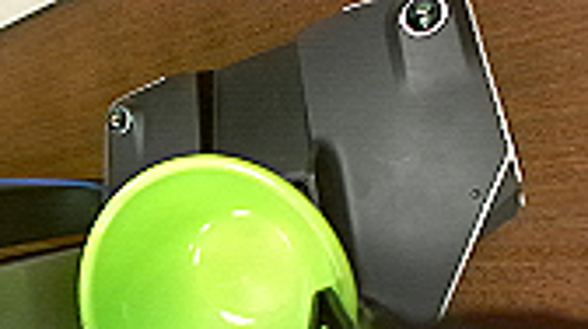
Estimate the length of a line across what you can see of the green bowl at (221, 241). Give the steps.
Real span ≈ 11.3 cm
Edge pixels: (89, 241), (337, 241)
Span in pixels = 337 - 89 = 248 px
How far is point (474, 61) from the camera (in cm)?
37.8
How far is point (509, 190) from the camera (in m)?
0.351
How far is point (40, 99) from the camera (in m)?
1.050
